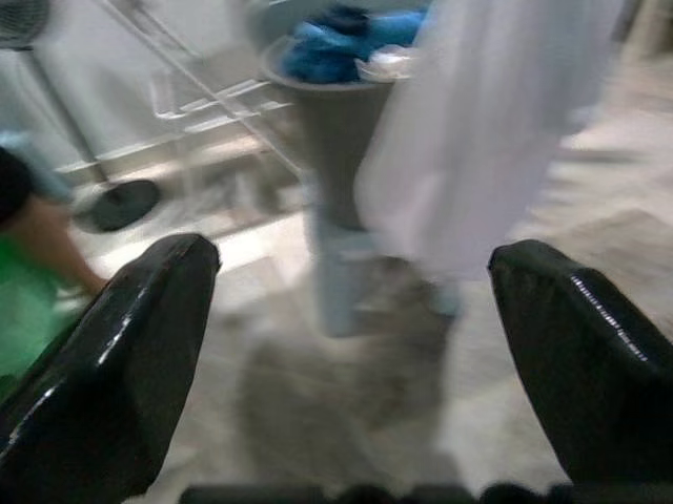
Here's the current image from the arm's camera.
Question: How far is the surface at column 165, row 255 from where the picture was taken (inches)? Roughly is fine. Leave out the unit.
Answer: 3

Question: Of the surface at column 492, row 440 and the surface at column 145, row 288, which one is farther from the camera?
Answer: surface at column 492, row 440

Question: Is it the surface at column 570, row 467 or the surface at column 307, row 402 that's closer to the camera?
Answer: surface at column 570, row 467

Question: As seen in the photo, which lies farther from the camera: the surface at column 192, row 478 or the surface at column 123, row 329?
Answer: surface at column 192, row 478

Question: Please determine how far apart the surface at column 192, row 478 and the surface at column 492, row 440 are. Report lengths in inches. Roughly is fine. Leave out the unit.
Answer: 22

